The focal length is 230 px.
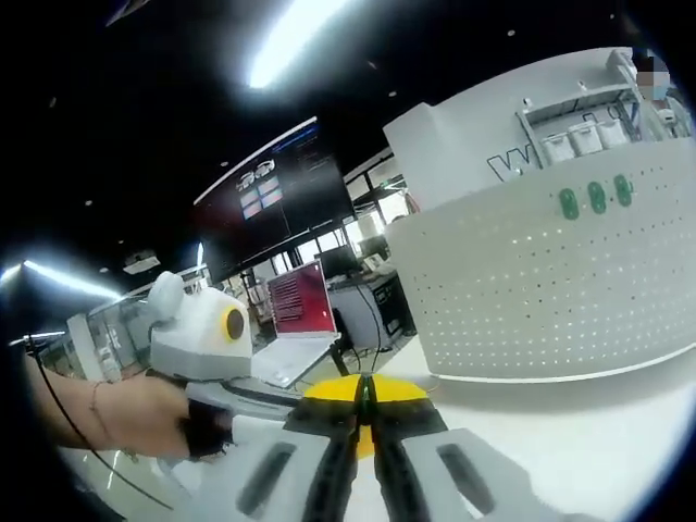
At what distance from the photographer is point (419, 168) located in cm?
267.7

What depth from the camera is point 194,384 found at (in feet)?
0.322

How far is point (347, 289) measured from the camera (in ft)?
8.621

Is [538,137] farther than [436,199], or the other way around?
[436,199]

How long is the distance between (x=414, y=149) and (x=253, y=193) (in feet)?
8.416

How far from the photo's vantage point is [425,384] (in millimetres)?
479

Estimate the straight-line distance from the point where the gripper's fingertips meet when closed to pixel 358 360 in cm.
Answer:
241.5

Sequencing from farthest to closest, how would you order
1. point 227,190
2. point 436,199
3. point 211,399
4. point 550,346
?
point 436,199
point 227,190
point 550,346
point 211,399

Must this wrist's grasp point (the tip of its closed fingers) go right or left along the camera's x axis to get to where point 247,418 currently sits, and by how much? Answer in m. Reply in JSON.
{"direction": "left", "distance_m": 0.075}

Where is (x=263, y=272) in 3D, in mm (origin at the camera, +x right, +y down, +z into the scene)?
(-2170, 111, 4735)

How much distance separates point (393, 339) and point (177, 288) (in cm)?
270.9

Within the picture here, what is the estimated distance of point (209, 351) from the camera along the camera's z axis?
0.374 ft

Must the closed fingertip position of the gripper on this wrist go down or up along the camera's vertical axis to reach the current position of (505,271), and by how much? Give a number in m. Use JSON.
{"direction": "up", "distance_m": 0.049}

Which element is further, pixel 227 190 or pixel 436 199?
pixel 436 199

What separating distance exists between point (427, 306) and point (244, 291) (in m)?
4.382

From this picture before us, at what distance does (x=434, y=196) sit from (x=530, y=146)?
4.606 ft

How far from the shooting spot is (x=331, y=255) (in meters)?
2.920

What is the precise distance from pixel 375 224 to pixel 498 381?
4046 mm

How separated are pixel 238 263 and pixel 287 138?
441 millimetres

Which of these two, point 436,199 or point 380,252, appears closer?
point 436,199

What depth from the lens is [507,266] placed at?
12.37 inches

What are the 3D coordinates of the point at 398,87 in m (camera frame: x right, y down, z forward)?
(0.416, -2.076, 2.033)

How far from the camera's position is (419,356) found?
2.036 ft

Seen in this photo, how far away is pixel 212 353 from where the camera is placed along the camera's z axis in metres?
0.117

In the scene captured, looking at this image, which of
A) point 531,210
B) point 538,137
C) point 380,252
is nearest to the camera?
point 531,210

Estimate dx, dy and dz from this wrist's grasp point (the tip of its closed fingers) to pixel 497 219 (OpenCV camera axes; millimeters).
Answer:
(195, -129, 176)

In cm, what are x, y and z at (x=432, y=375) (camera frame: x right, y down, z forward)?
(17.1, 26.5, 50.1)
